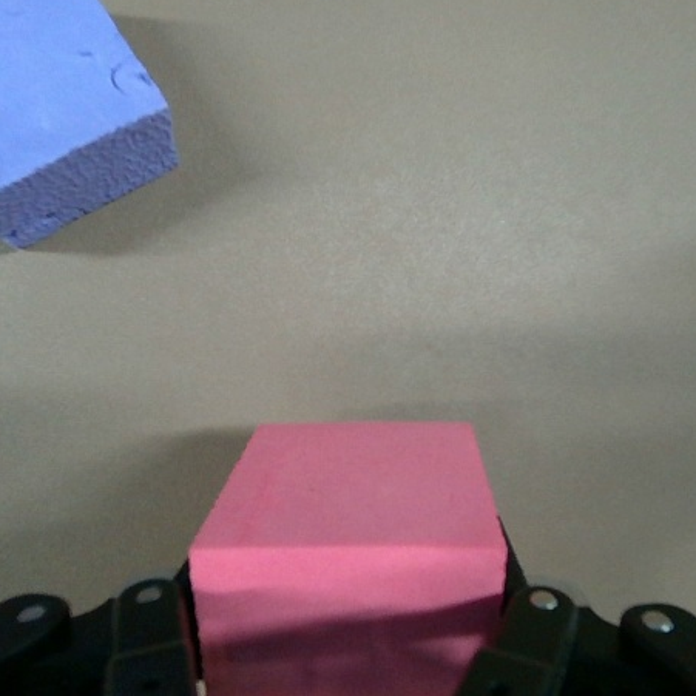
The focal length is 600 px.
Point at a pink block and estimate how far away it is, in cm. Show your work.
Pixel: (348, 557)
Endpoints: (190, 559), (505, 559)
Size in the image = 505 - 190 = 315 px
Real size ≈ 6.0 cm
Depth = focal length × real size / size in the image = 600 × 6.0 / 315 = 11.4 cm
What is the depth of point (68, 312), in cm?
20.5
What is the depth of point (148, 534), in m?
0.214
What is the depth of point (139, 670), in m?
0.085
